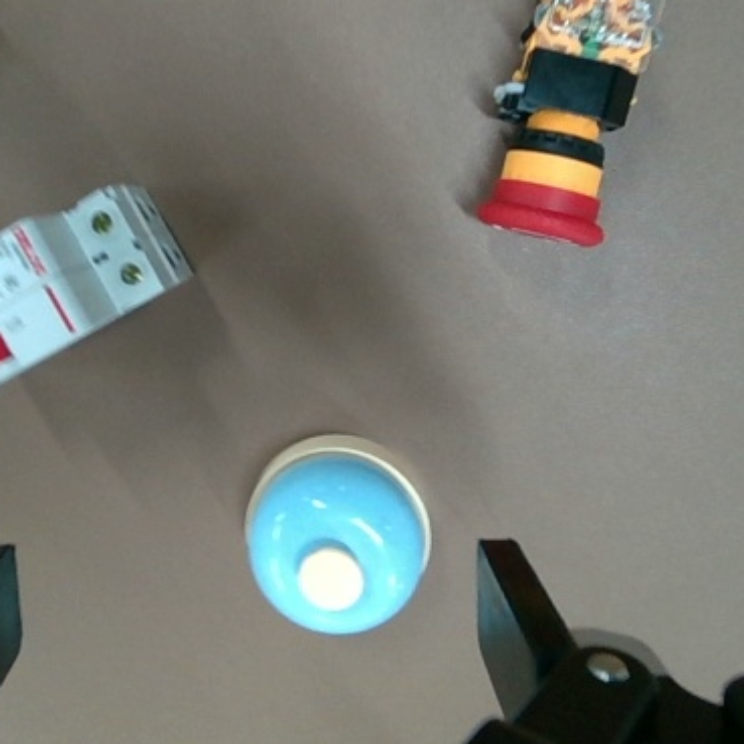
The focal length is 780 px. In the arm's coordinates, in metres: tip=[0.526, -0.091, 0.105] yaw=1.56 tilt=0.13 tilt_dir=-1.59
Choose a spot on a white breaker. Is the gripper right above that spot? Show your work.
White breaker: pixel (55, 277)
Where the gripper would land: (307, 403)
Error right in the picture ~ -0.062 m
Error up in the picture ~ 0.052 m
Picture right, in the arm's axes = (cos(yaw), sin(yaw)) = (cos(1.56), sin(1.56)) = (0.011, 1.000)
Picture up, in the arm's axes = (-sin(yaw), cos(yaw)) = (-1.000, 0.011)
Move = error right * picture right + error up * picture up = -0.062 * (0.011, 1.000) + 0.052 * (-1.000, 0.011) = (-0.053, -0.061) m
New position = tip + move = (0.526, -0.091) + (-0.053, -0.061) = (0.473, -0.152) m
Length of the move = sqrt((-0.053)**2 + (-0.061)**2) = 0.081 m
Lined up (within 0.02 m)? 0.081 >= 0.02, so no
